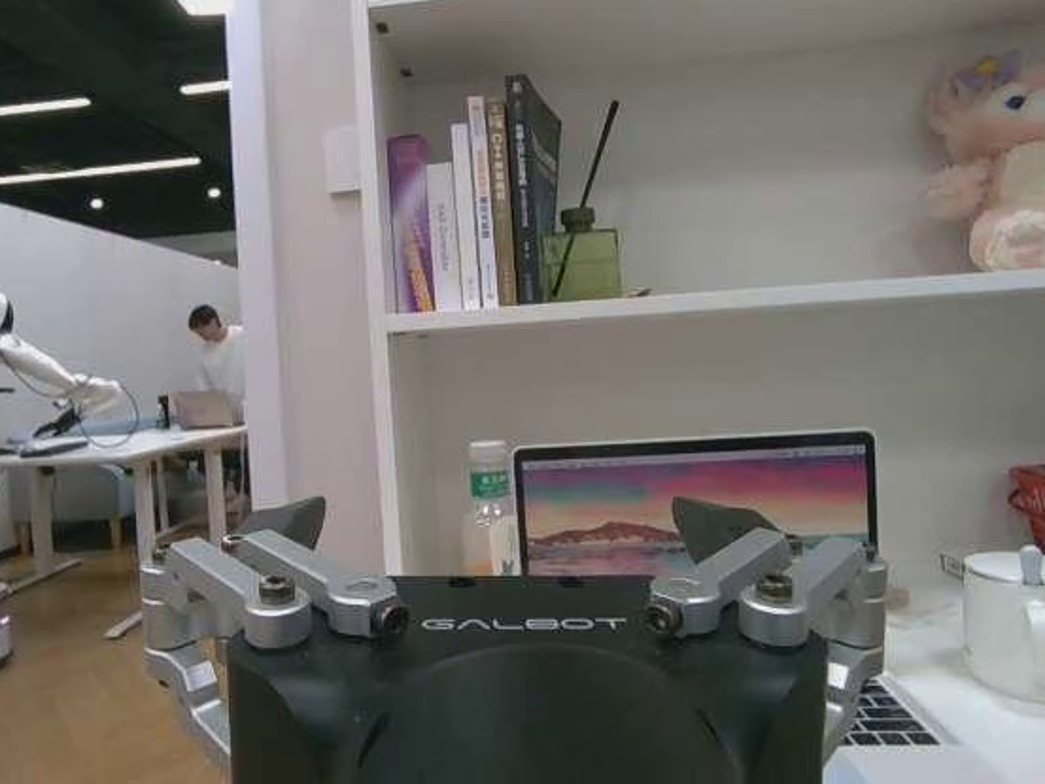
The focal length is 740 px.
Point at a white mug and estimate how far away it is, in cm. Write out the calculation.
Location: (1011, 586)
Edge pixels: (1013, 552), (1013, 694)
Size in pixels = 694 − 552 = 142 px
Actual size ≈ 11.1 cm
Depth = focal length × actual size / size in pixels = 740 × 11.1 / 142 = 57.8 cm
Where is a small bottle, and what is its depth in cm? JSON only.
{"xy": [490, 529], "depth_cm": 74.5}
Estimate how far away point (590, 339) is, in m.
0.967
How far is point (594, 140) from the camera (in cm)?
97.3
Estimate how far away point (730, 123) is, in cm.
95.1
